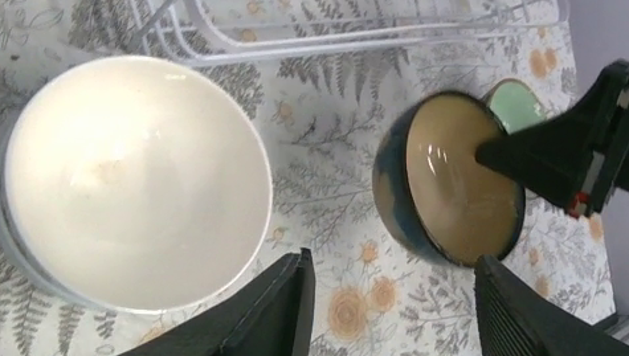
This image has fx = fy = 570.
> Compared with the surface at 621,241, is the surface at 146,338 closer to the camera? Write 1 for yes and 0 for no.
1
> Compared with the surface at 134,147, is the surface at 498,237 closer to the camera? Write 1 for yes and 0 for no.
0
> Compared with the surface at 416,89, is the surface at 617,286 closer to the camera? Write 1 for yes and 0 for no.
0
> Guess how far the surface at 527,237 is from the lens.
62.7 cm.
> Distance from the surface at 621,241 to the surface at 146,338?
72.6 cm.
